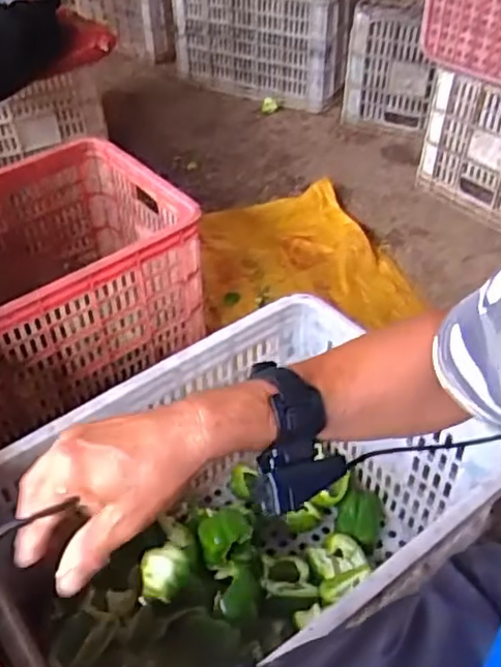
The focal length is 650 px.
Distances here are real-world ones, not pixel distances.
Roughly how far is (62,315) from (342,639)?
624mm

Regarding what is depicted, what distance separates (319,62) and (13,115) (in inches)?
28.75

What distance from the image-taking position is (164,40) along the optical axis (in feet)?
6.040

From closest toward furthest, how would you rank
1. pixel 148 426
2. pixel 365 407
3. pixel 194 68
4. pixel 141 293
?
pixel 148 426, pixel 365 407, pixel 141 293, pixel 194 68

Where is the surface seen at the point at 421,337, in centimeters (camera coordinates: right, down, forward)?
(12.4, 0.3, 48.6)

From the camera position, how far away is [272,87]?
5.751ft

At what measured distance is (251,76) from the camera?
1758mm

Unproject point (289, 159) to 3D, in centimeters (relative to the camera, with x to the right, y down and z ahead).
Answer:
(8.8, -40.5, 155.3)

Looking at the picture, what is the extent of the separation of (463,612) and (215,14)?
158.4 centimetres

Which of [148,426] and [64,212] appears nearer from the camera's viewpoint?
[148,426]

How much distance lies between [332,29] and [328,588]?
126.8 centimetres

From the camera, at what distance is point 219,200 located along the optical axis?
1.527 metres

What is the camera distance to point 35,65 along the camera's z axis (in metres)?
1.327

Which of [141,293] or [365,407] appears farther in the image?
[141,293]

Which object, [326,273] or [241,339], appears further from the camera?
[326,273]

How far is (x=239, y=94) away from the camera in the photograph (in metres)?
1.801

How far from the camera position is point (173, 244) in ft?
3.174

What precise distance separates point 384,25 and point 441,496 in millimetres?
1099

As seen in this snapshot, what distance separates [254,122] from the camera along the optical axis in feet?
5.501

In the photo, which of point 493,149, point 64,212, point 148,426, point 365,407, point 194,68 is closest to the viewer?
point 148,426

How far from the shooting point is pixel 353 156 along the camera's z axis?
157.2 cm

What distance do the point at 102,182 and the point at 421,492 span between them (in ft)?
2.527

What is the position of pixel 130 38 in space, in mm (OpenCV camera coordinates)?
(-365, -894, 1996)
